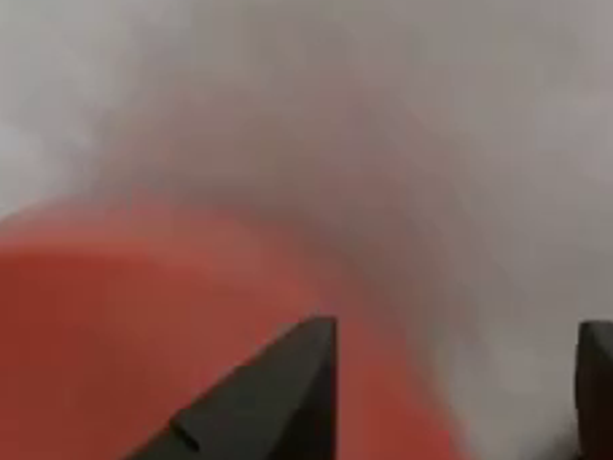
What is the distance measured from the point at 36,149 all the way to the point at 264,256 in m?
0.062

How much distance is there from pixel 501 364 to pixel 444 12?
9.5 cm

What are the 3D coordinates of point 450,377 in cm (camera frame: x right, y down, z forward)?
(3.9, 3.9, 23.1)

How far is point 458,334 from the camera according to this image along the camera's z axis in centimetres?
22.7

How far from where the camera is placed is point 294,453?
7.6 centimetres

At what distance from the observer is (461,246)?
0.217m

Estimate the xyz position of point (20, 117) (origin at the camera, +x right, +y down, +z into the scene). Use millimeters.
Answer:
(-69, -28, 216)

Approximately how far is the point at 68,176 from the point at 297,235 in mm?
59

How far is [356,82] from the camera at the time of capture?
0.667 ft

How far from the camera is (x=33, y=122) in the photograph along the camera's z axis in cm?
21.6

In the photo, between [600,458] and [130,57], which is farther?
[130,57]

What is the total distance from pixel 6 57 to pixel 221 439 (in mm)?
162

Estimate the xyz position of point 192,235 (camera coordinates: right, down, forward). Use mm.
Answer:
(-28, 1, 221)

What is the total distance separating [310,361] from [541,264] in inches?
5.50

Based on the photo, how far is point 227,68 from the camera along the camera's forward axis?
0.205 meters

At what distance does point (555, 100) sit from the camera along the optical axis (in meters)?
0.200

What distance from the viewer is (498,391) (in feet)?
0.764

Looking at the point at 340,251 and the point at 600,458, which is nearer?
the point at 600,458

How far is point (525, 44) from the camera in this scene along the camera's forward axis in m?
0.195

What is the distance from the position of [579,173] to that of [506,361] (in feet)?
0.181
